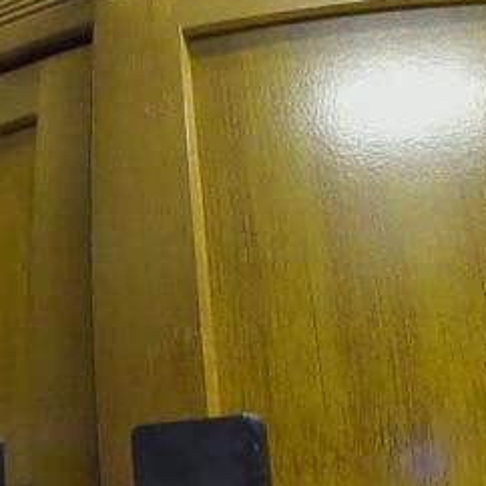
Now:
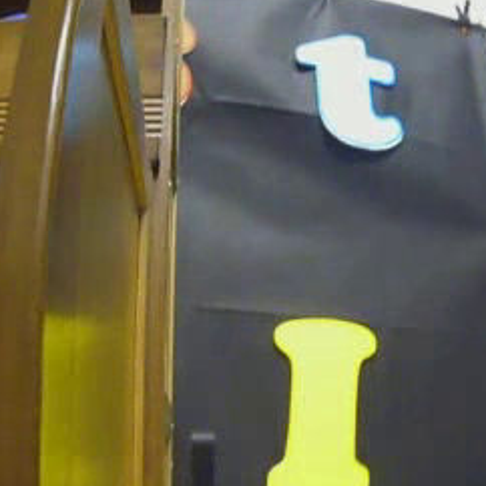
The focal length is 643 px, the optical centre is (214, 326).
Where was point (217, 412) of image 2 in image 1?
out of view
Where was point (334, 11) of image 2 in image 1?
out of view
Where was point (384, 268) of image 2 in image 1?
out of view
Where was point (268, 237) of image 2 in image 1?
out of view
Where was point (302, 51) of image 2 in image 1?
out of view
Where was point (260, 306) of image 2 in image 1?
out of view
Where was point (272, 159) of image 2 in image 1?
out of view
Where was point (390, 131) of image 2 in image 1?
out of view
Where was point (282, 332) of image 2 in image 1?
out of view
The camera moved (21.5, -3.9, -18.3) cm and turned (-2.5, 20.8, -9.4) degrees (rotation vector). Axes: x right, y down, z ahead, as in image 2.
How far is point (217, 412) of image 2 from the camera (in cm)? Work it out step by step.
Match in image 1: out of view, so can't triangulate
Estimated depth ≈ 100.3 cm
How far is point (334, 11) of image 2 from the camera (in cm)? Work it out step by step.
Match in image 1: out of view, so can't triangulate
Estimated depth ≈ 118.1 cm
